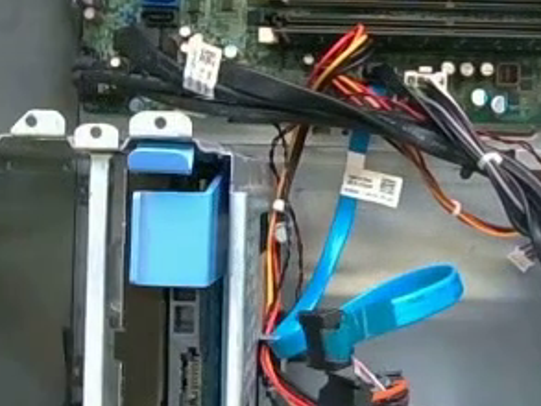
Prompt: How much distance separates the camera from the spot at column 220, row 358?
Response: 22.3 cm

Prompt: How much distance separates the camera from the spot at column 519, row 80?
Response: 32.6 cm

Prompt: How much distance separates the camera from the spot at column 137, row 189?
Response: 20.9 cm

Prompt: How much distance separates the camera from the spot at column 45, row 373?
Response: 32.9 cm

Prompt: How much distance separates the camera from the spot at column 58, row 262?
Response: 34.6 cm

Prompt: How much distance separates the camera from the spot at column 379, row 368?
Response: 35.9 cm

